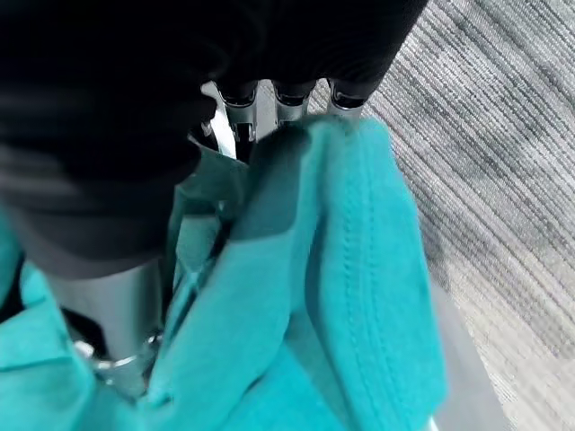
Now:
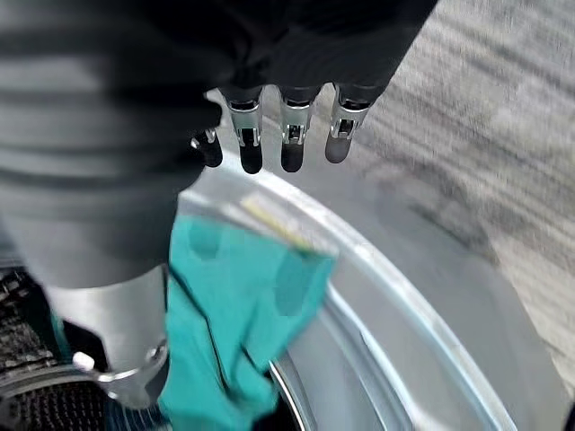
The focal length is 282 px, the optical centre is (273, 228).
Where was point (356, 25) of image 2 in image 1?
on the gripper
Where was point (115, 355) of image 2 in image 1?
on the gripper
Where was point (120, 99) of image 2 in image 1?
on the gripper
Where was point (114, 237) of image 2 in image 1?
on the gripper
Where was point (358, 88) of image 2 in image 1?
on the gripper
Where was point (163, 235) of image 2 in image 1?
on the gripper
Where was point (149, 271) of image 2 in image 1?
on the gripper
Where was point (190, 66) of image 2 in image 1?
on the gripper
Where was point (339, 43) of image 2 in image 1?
on the gripper
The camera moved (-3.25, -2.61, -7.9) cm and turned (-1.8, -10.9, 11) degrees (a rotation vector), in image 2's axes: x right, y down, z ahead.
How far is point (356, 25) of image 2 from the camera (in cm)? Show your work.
Same point in image 1: it moves with the camera, so can't triangulate
Depth by eye ≈ 6.6 cm
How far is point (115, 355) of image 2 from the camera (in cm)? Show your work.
Same point in image 1: it moves with the camera, so can't triangulate
Depth by eye ≈ 6.3 cm
